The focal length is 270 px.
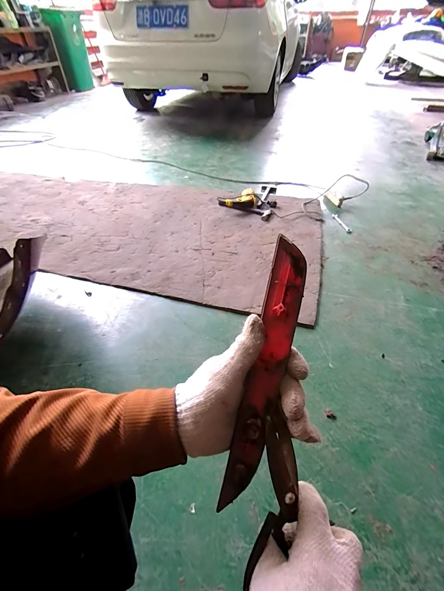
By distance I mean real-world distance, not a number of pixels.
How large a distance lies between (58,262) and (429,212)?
2031 mm

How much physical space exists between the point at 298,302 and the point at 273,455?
6.45 inches

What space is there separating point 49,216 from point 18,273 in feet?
3.343

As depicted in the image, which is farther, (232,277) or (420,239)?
(420,239)

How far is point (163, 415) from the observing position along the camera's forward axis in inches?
10.75

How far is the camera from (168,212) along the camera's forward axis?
5.365 feet

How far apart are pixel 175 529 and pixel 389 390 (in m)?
0.689

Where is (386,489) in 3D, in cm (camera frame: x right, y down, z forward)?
(39.2, 46.4, 65.3)

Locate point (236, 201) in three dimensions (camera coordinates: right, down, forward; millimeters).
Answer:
(87, -551, 1609)

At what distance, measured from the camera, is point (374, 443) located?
2.383 feet

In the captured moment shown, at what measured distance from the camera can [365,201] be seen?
5.354 ft

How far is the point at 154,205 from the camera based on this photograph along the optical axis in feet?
5.564

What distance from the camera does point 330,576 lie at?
0.745ft

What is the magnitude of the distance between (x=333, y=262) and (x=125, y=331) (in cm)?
96.5

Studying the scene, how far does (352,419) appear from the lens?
77.0cm

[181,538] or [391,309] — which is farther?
[391,309]

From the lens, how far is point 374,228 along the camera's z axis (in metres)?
1.473

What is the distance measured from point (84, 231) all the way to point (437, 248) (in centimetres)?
180.6

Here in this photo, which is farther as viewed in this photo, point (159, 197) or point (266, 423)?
point (159, 197)

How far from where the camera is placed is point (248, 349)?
0.913ft

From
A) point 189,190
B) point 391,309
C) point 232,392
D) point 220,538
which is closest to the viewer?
point 232,392

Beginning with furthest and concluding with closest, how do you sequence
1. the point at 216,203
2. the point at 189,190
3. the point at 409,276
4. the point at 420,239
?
the point at 189,190
the point at 216,203
the point at 420,239
the point at 409,276

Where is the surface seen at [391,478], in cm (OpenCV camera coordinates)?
(41.4, 44.9, 66.9)
